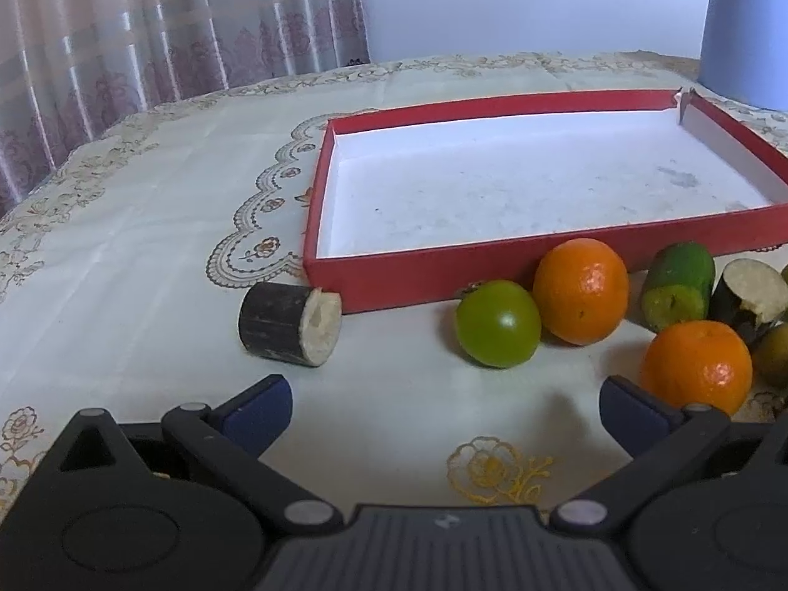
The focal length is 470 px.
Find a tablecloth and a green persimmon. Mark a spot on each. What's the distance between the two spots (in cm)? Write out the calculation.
Tablecloth: at (115, 257), depth ≈ 27.7 cm
Green persimmon: at (498, 323), depth ≈ 17.5 cm
Offset in the image plane ≈ 26.1 cm
Depth offset = 27.7 − 17.5 = 10.2 cm
Straight-line distance = √(offset in the image plane² + depth offset²) = √(26.1² + 10.2²) = 28.0 cm
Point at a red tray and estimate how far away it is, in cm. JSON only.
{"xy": [459, 272], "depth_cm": 20.6}
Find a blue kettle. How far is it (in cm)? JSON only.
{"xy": [766, 18], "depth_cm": 39.7}
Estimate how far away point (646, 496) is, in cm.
6.2
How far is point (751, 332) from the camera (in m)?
0.162
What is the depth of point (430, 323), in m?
0.210
